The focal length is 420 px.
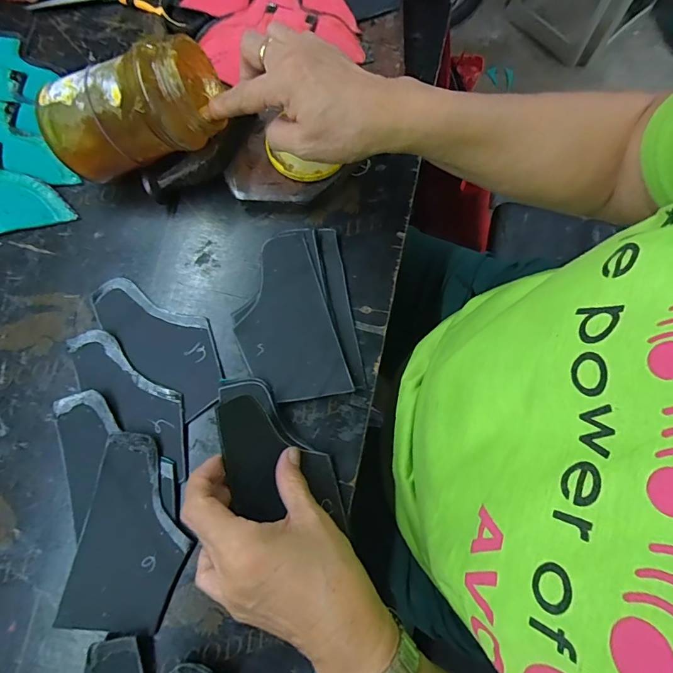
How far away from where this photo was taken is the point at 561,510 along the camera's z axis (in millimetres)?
194

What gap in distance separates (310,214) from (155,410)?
0.213 m

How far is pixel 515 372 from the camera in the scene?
0.240 m

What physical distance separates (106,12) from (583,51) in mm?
1350

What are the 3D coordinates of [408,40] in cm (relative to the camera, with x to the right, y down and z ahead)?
(7.2, -29.7, 41.7)

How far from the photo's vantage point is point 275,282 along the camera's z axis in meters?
0.348

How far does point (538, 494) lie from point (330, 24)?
418 millimetres

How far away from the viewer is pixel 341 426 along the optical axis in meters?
0.338

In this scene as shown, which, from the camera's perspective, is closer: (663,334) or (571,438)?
(663,334)

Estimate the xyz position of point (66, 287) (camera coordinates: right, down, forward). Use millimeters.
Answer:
(-234, -42, 362)

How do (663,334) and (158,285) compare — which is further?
(158,285)

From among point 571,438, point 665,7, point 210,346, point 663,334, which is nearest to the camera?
point 663,334

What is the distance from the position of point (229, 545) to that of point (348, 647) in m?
0.086

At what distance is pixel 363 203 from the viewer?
379 millimetres

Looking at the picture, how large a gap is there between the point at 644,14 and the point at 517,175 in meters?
1.452

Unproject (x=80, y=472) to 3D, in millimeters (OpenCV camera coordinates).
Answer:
(-196, 104, 319)

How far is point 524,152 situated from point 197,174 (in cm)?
26.0

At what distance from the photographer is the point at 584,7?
137.5cm

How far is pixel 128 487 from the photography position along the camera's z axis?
31.4cm

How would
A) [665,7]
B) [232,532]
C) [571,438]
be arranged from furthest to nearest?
[665,7], [232,532], [571,438]

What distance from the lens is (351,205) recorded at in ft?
1.244

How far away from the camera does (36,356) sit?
1.142ft
